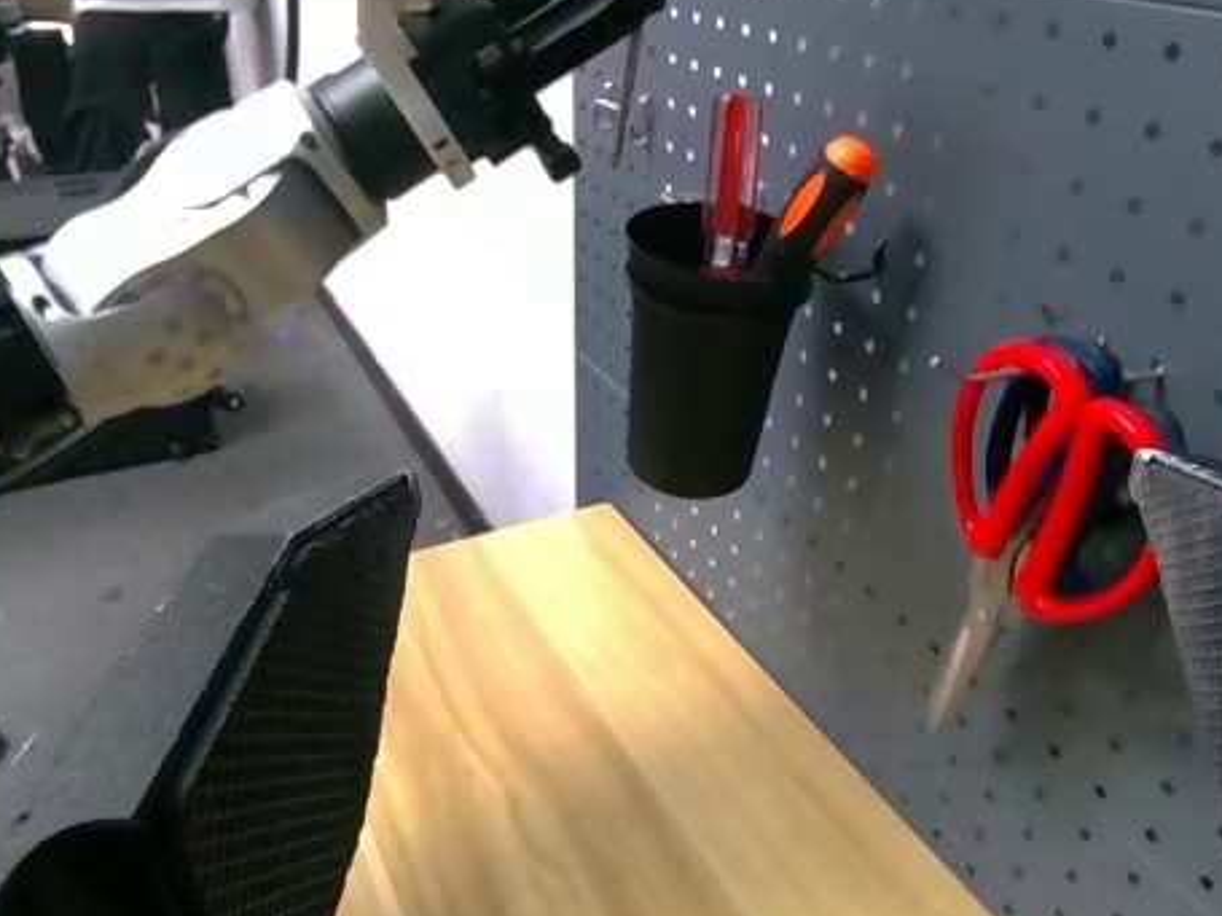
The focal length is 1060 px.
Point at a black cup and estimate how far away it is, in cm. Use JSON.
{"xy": [707, 372], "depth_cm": 45.2}
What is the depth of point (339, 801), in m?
0.081
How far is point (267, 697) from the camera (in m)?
0.069
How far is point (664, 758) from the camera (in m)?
0.565
